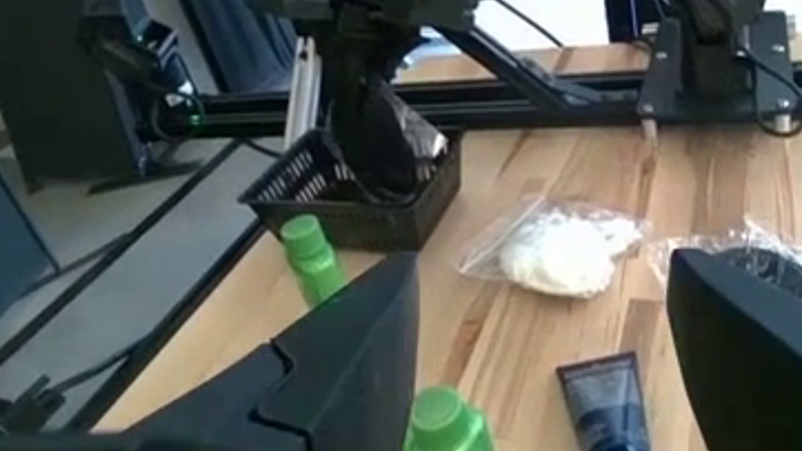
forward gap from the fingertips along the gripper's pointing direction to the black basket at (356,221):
383 mm
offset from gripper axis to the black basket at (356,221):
108 mm to the left, 179 mm down
